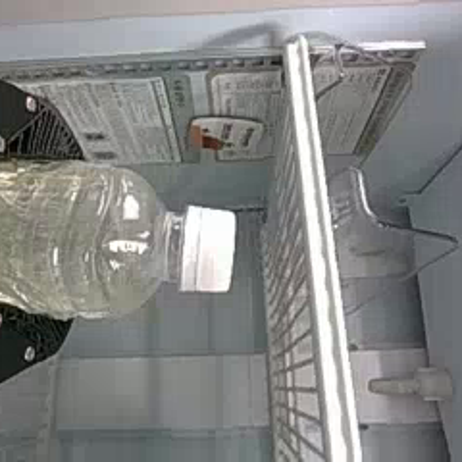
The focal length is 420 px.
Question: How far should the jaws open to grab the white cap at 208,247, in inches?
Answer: 0.7 inches

